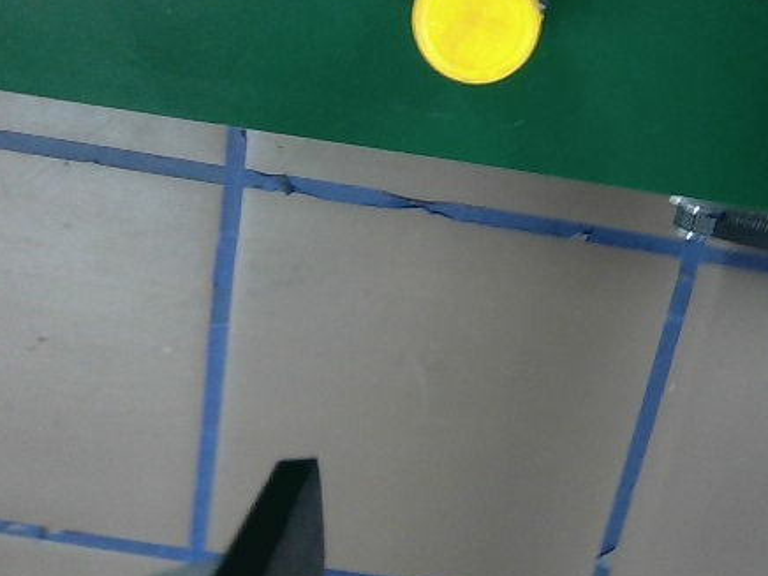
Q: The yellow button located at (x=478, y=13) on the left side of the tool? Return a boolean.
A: true
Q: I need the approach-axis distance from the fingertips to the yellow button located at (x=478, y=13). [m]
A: 0.12 m
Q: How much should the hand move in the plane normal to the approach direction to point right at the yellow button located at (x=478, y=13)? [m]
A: left 0.02 m, then up 0.10 m
